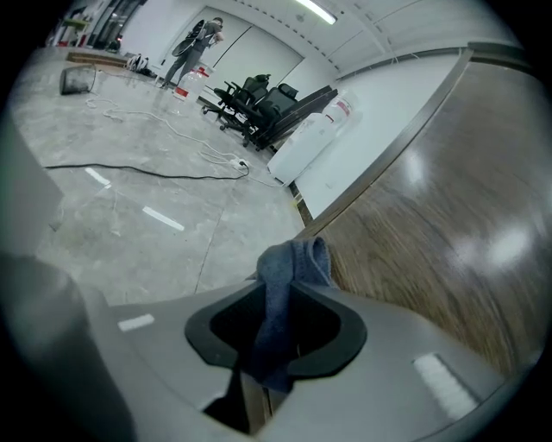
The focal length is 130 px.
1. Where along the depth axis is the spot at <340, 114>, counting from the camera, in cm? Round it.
105 cm
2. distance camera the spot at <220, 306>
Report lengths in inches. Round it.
2 in
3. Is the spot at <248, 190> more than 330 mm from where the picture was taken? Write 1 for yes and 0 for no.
1
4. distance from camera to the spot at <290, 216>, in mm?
951 mm
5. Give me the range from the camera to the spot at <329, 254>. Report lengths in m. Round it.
0.10 m
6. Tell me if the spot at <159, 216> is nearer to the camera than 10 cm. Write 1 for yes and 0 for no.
0
